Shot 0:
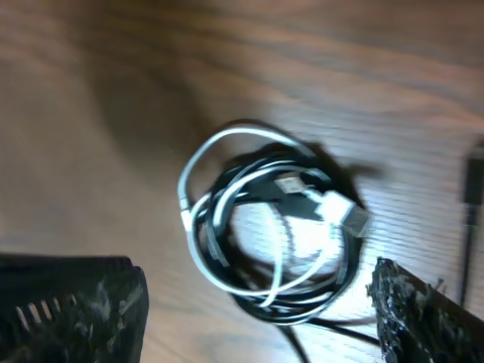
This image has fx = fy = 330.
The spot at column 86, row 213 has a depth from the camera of 11.6 inches.
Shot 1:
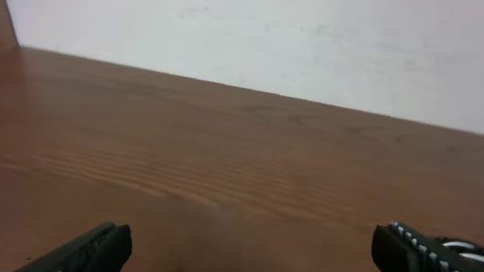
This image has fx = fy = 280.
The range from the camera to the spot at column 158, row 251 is 10.4 inches.
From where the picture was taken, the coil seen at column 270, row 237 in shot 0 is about 8.5 inches away.
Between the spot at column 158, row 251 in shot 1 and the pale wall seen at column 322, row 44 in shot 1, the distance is 18.4 inches.
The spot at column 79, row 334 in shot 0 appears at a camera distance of 2.7 inches.
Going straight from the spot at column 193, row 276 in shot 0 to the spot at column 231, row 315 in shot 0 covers 1.7 inches.
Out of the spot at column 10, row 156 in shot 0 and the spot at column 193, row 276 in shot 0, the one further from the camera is the spot at column 10, row 156 in shot 0.
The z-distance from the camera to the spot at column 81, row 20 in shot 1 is 22.8 inches.
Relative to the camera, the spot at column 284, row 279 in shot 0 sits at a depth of 8.8 inches.
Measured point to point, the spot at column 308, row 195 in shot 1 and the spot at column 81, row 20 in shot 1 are 22.0 inches apart.
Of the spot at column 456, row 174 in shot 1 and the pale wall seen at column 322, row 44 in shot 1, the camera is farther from the pale wall seen at column 322, row 44 in shot 1.
